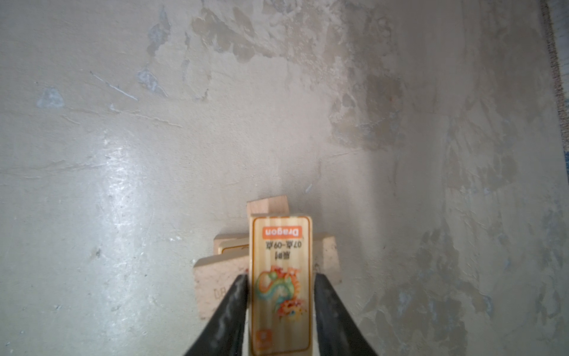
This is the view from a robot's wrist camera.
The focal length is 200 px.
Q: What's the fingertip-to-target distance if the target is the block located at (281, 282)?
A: 0.9 centimetres
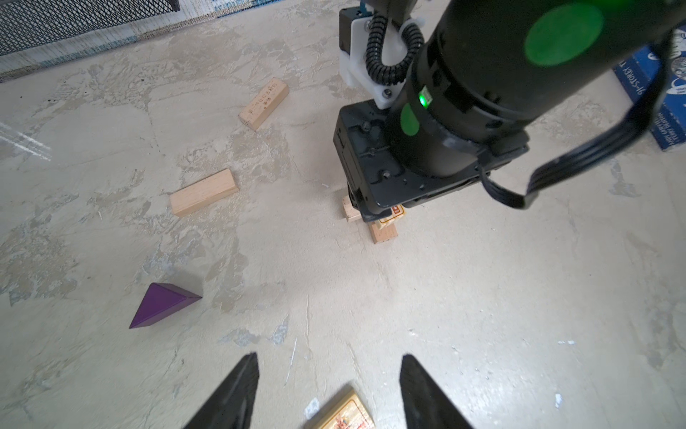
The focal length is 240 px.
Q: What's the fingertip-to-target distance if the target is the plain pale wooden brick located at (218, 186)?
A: 24.3 centimetres
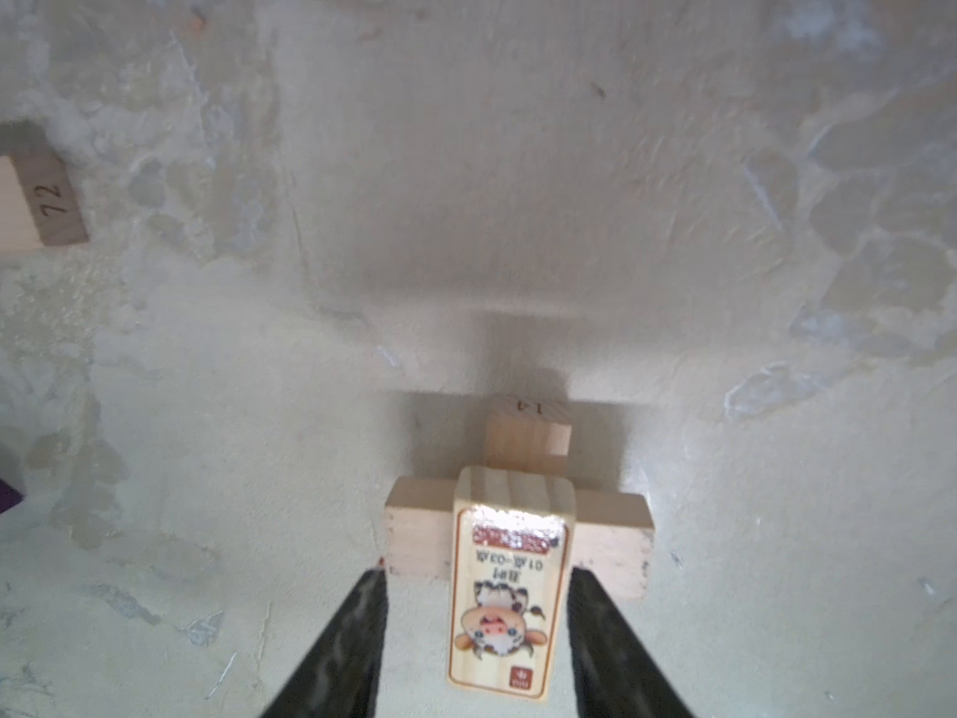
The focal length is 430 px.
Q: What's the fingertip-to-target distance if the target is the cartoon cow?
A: 2.5 centimetres
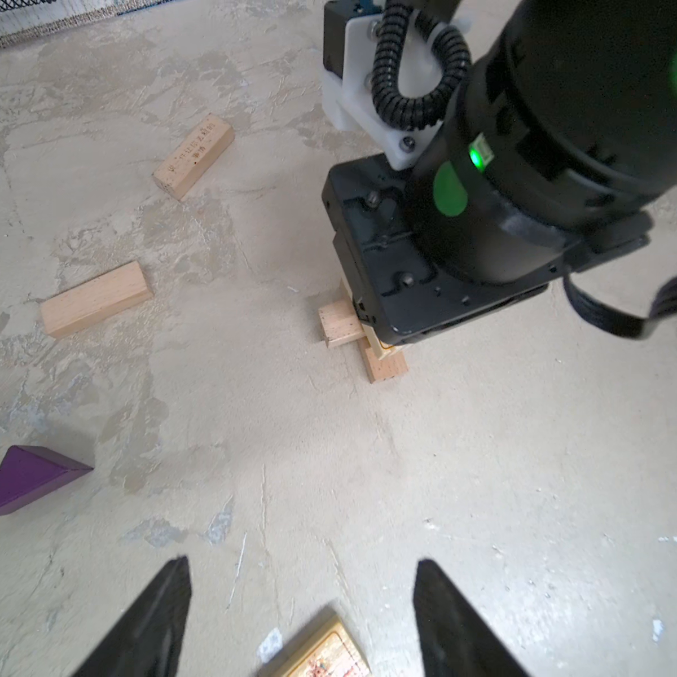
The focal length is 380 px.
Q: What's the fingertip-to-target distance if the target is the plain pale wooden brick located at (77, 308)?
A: 25.0 centimetres
